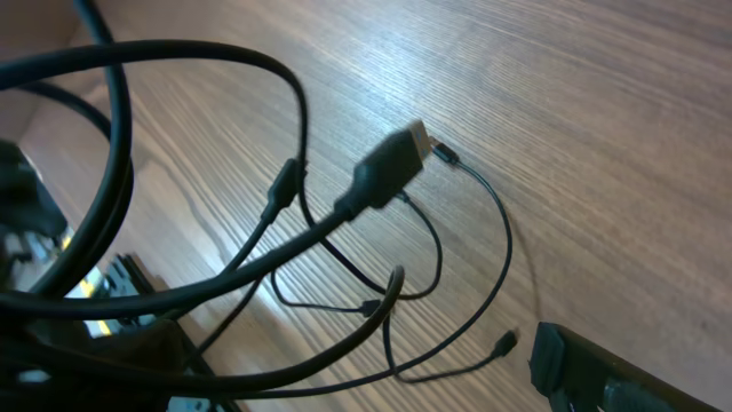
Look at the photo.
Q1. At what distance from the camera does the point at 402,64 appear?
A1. 36.5 cm, roughly.

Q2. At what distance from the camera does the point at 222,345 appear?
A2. 41.4 cm, roughly.

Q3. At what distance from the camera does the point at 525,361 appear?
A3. 28.7 cm, roughly.

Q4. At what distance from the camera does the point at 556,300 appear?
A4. 28.3 cm, roughly.

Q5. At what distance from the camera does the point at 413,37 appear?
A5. 36.5 cm, roughly.

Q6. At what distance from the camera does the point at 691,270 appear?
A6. 25.2 cm, roughly.

